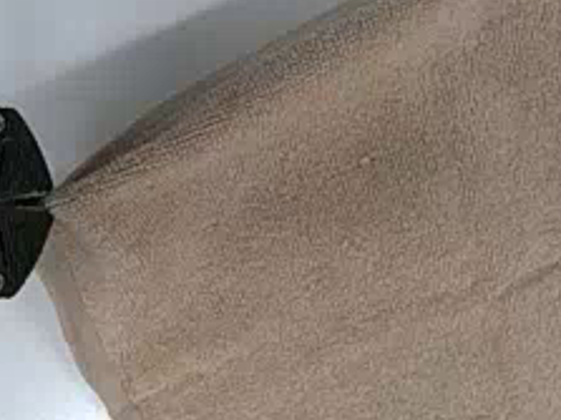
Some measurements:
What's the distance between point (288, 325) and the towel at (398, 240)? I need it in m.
0.074 m.

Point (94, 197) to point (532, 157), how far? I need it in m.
0.223 m.

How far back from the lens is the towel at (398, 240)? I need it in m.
0.292 m.

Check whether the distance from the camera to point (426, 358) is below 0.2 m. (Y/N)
N.

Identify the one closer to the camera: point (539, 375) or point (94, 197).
Point (94, 197).

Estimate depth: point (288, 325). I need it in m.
0.295 m.

